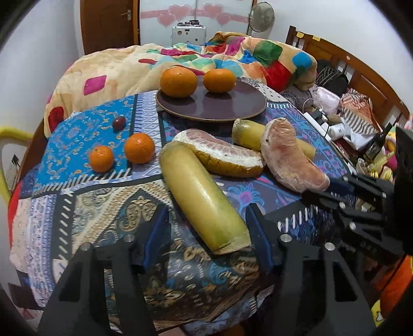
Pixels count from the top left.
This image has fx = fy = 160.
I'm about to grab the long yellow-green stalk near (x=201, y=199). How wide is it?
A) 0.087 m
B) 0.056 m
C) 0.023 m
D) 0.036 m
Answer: D
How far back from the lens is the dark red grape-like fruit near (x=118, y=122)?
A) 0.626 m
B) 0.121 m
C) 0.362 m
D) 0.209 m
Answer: D
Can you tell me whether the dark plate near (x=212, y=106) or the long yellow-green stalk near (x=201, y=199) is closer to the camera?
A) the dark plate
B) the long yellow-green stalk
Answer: B
